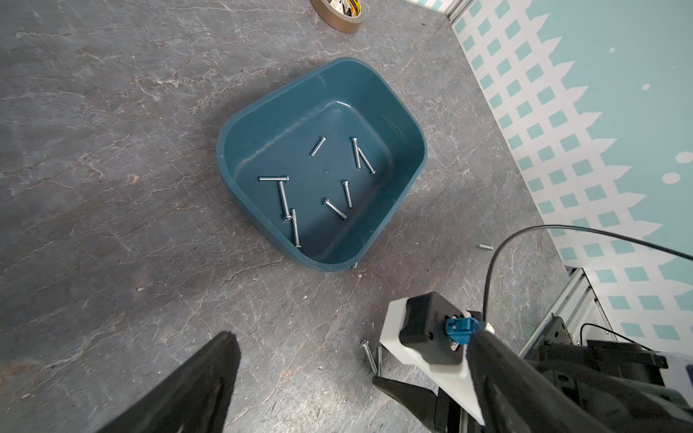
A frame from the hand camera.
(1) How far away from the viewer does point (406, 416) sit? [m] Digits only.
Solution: 0.271
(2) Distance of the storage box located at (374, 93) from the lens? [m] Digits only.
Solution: 0.336
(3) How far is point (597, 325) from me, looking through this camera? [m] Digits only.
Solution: 0.540
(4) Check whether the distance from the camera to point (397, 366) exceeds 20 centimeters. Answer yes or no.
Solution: yes
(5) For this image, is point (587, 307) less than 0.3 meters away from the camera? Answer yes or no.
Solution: no
